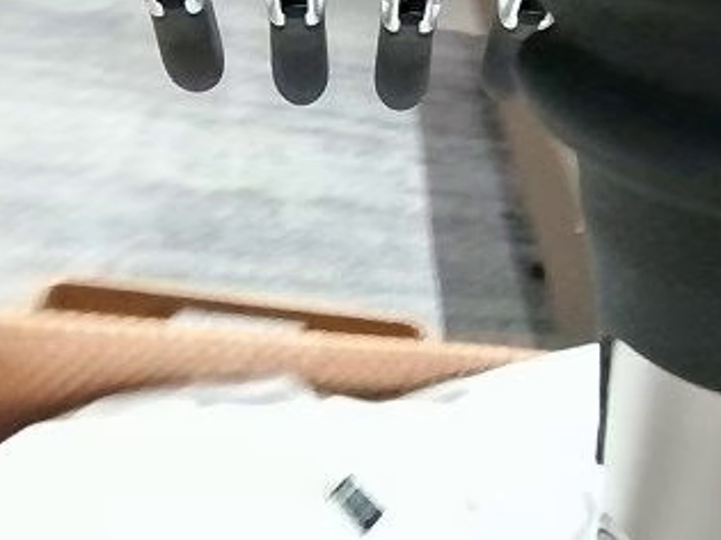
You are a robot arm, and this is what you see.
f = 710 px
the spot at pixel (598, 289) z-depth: 7.6 centimetres.
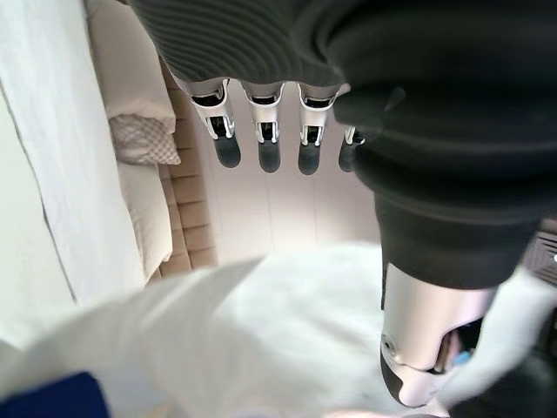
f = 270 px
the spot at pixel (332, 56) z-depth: 6.2 centimetres.
